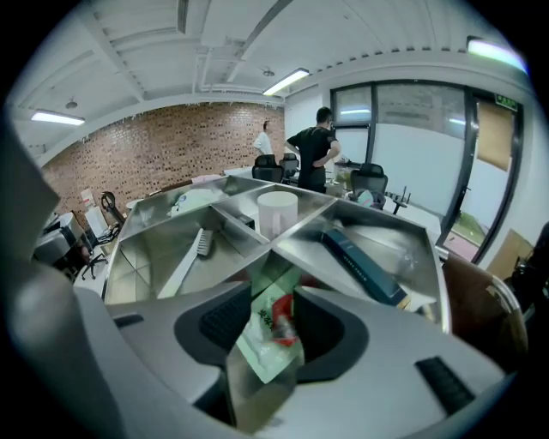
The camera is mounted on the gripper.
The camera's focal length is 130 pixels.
Prompt: If I'm looking through this camera, how far away is the spot at pixel [304, 117] in feet? Leave out the unit.
Response: 8.2

Prompt: camera to the spot at pixel [190, 187] distance pls
I need it in feet. Leave out the unit.
Response: 1.8

Prompt: Which lies at a shorter distance from the camera: the spot at pixel [262, 165] or the spot at pixel [280, 104]?
Response: spot at pixel [262, 165]

Prompt: Distance from camera to the spot at pixel [242, 123] minus distance to the spot at pixel [383, 173]: what is it in feet? Leave out the unit.
Response: 4.7

Prompt: Checking: how far is the spot at pixel [226, 136] from my camera right now in feet? Leave out the unit.
Response: 9.1

